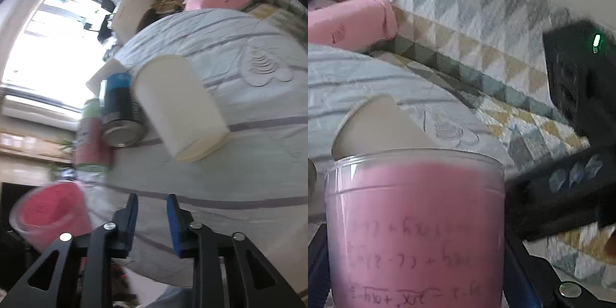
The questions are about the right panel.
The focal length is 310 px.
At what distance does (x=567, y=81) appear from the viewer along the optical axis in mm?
172

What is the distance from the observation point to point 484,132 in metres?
0.380

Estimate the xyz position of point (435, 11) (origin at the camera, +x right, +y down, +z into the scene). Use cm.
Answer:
(-9.8, -59.5, 119.8)

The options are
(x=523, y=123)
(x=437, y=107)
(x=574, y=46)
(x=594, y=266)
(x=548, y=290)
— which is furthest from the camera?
(x=523, y=123)

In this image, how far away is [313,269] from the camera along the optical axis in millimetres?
80

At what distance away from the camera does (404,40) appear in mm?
1265

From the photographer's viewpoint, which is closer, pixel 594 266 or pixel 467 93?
pixel 594 266

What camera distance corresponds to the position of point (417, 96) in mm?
391

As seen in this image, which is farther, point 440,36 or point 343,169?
point 440,36

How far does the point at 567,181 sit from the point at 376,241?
0.255 ft

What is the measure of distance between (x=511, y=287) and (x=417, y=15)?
1296 mm

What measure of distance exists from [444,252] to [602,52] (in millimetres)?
140

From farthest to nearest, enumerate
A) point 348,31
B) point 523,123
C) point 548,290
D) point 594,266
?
point 523,123 > point 348,31 > point 594,266 > point 548,290

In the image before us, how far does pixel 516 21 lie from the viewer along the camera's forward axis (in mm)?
1162

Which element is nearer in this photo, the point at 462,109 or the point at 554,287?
the point at 554,287

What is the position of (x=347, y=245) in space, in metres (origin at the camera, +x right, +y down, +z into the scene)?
(-0.032, 0.026, 0.081)

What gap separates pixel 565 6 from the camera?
3.938ft

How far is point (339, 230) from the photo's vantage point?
0.274ft

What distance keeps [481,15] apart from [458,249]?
1243mm

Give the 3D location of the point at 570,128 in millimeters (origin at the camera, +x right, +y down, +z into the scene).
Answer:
(450, -102, 1230)

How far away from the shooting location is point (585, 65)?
6.03 inches

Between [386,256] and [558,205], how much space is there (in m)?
0.071
